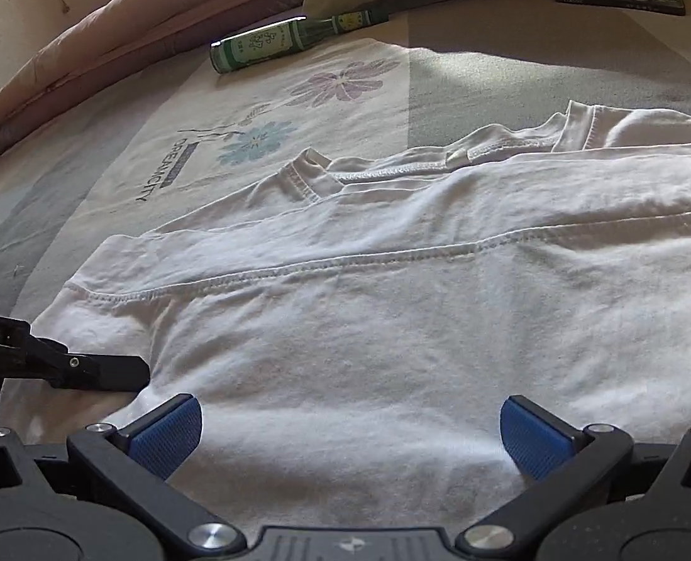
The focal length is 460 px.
Work out how far point x=154, y=136 is from the camera's viewpoint.
A. 97.8 centimetres B. 50.2 centimetres
B.
Work out how far point x=420, y=135 is from the camera's viewpoint.
A. 30.3 centimetres B. 18.2 centimetres
A.
Work out how far point x=400, y=137 is from the camera's viewpoint.
A. 47.8 centimetres B. 73.7 centimetres C. 31.0 centimetres D. 20.1 centimetres
C.
